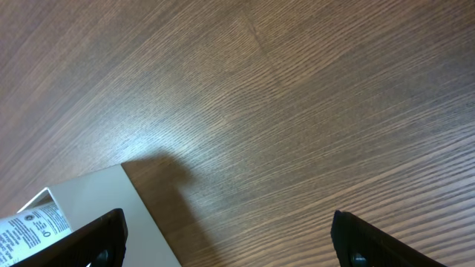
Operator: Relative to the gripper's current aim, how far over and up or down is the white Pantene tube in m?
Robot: Left: 0.203 m, then down: 0.118 m.
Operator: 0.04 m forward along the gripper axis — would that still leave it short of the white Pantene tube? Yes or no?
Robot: Yes.
